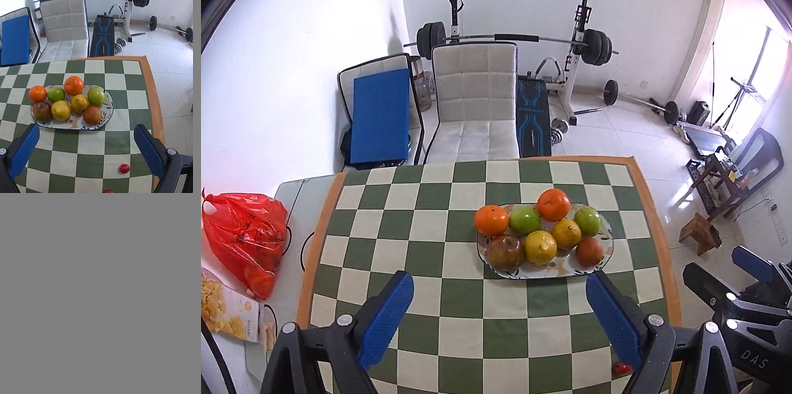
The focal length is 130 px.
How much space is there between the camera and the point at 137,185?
0.294m

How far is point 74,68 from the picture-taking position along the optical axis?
503 mm

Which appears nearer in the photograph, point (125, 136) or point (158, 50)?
point (125, 136)

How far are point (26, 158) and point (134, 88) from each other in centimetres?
43.5

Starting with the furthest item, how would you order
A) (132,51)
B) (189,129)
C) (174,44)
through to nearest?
(174,44)
(132,51)
(189,129)

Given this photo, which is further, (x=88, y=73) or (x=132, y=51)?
(x=132, y=51)

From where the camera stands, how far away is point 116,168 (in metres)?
0.325

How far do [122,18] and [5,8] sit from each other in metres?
1.766

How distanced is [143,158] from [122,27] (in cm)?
215.2

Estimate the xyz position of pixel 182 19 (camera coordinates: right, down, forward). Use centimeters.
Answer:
(181.1, -151.0, 173.8)

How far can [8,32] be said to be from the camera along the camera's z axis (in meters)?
0.795

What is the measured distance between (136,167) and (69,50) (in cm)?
97.2

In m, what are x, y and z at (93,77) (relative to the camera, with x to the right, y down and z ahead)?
(-0.012, -0.074, 0.482)

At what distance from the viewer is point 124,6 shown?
1674 mm

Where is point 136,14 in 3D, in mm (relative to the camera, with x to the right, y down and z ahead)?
(761, -1470, 1842)

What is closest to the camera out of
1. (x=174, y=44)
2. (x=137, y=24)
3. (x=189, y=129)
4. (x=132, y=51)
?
(x=189, y=129)

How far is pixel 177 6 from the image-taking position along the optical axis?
1.514 metres

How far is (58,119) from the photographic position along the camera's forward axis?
0.362 metres

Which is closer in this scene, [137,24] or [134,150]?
[134,150]

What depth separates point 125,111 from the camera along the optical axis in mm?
414

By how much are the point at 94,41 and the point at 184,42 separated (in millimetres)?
1823

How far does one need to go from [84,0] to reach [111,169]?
42.50 inches

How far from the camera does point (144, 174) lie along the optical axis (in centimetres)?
31.0
